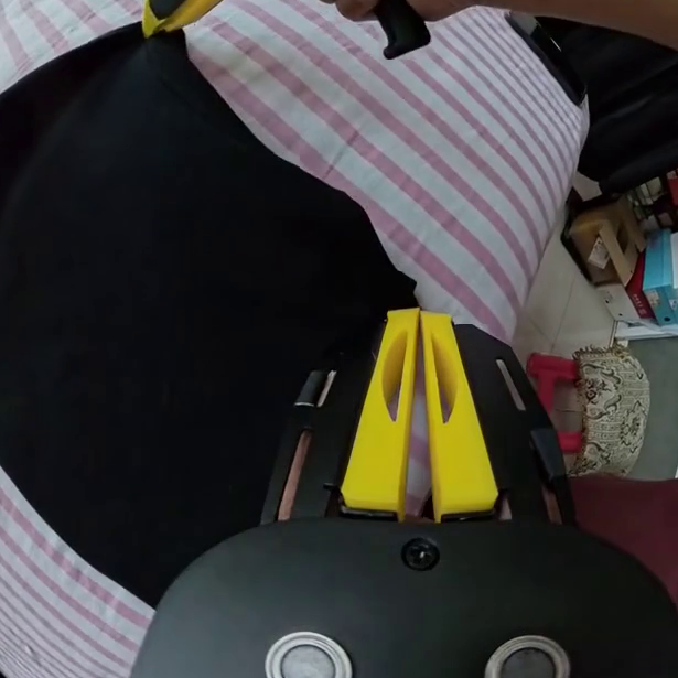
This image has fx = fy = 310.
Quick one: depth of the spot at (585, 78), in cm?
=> Roughly 55.4 centimeters.
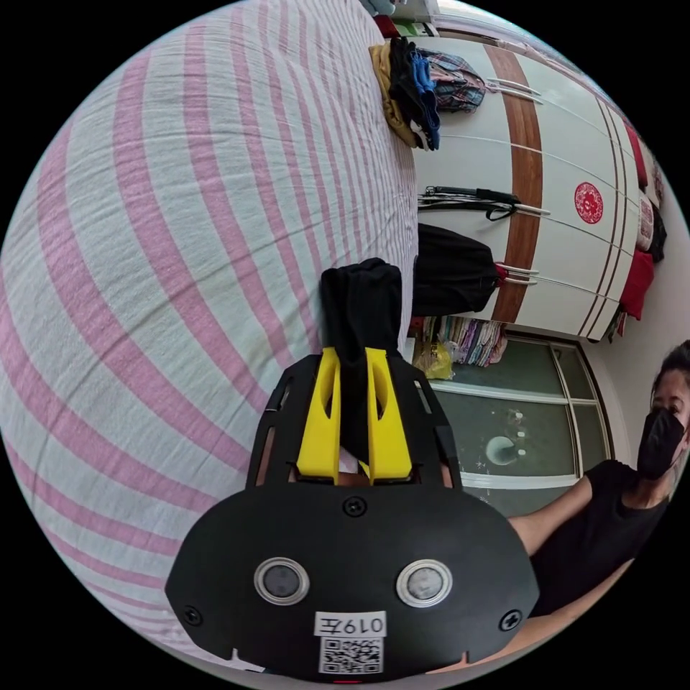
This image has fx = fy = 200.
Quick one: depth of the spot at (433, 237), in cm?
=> Roughly 121.8 centimeters.
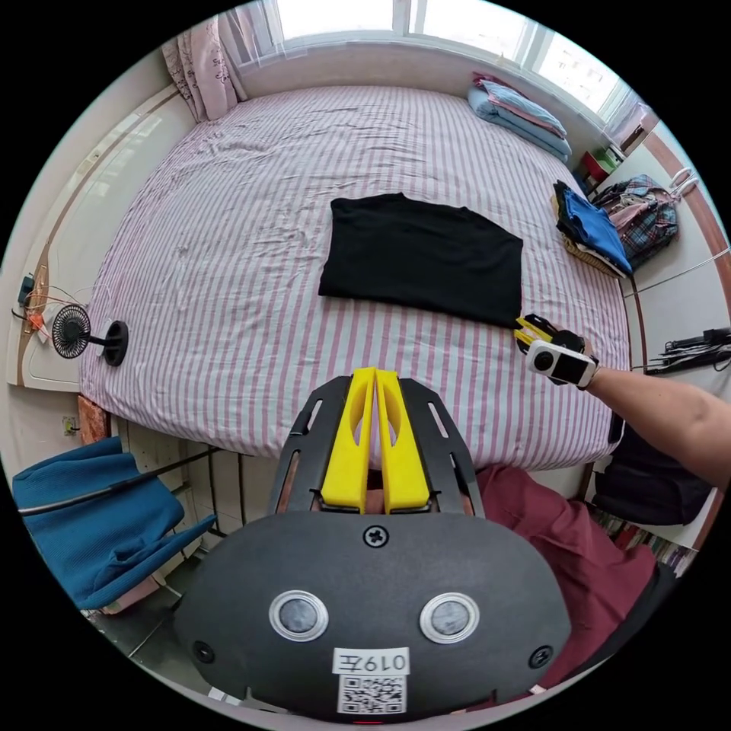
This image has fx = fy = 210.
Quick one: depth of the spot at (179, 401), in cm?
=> Roughly 49.0 centimeters.
